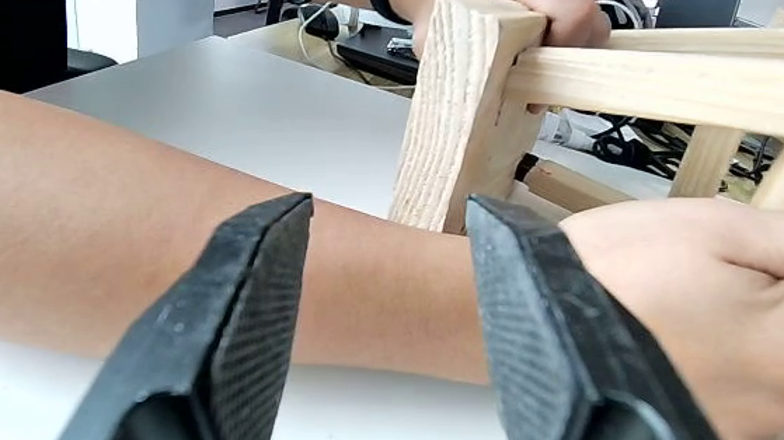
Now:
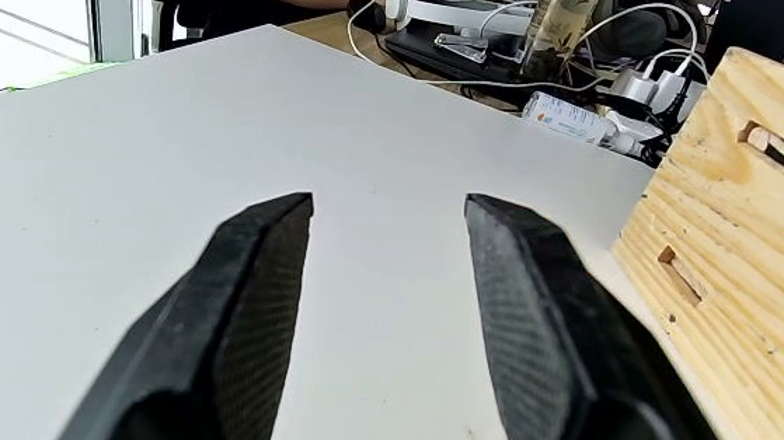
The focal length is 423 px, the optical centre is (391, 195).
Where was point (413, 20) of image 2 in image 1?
[365, 25]
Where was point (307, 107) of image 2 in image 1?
[255, 121]
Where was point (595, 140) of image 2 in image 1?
[548, 137]
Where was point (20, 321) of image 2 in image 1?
out of view
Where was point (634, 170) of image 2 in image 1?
[588, 165]
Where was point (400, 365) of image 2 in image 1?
[351, 392]
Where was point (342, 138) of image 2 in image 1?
[292, 151]
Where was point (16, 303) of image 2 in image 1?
out of view
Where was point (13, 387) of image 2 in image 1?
out of view
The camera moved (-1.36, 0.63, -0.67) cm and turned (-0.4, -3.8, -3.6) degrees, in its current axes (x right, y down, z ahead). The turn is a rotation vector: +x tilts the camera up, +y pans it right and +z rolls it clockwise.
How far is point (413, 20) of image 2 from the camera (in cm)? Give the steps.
Match in image 1: (365, 25)
Lens distortion: small
With the camera's turn undone = (365, 25) rotated by (0.4, 3.8, 3.6) degrees = (404, 21)
Disparity in x = 404 - 413 = -9 px, too small to triangulate
Depth by eye ~ 71.0 cm
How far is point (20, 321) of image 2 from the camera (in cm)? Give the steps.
Match in image 1: out of view, so can't triangulate
Depth by eye ~ 15.8 cm
